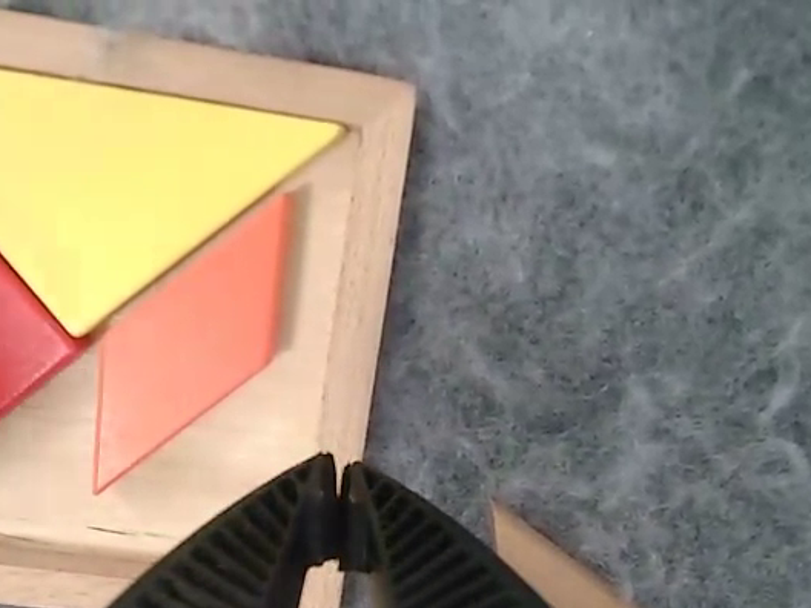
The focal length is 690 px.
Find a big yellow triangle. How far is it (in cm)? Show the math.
Position in the image: (94, 183)
Endpoints: (73, 334), (113, 88)
Size in pixels = sqrt((113 - 73)**2 + (334 - 88)**2) = 249 px
Actual size ~ 5.2 cm
Distance = focal length * actual size / size in pixels = 690 * 5.2 / 249 = 14.4 cm
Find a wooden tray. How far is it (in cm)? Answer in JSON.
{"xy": [5, 528], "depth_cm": 16.1}
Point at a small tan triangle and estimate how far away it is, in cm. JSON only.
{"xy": [576, 591], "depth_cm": 16.3}
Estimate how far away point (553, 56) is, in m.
0.148
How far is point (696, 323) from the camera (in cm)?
16.0
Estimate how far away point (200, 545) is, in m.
0.105
